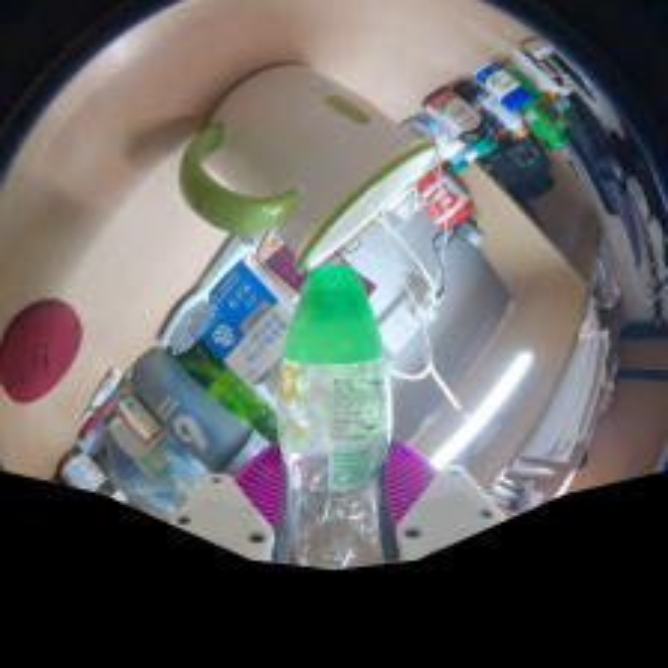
I'd like to know the distance between the spot at pixel x=281, y=126 and the spot at pixel x=183, y=272. Give it in cm. Answer: 18.1 cm.
Find the distance between the spot at pixel x=210, y=362 and the camera. Give it in cm. Answer: 36.3 cm.
What's the range from the camera to the spot at pixel x=281, y=126 (cm)? Answer: 7.6 cm.
Who's farther from the camera here, the spot at pixel x=183, y=272 or the spot at pixel x=254, y=395? Answer: The spot at pixel x=254, y=395.
Where along the depth axis is the spot at pixel x=541, y=392, counting from the camera (cm)? Answer: 30.5 cm.
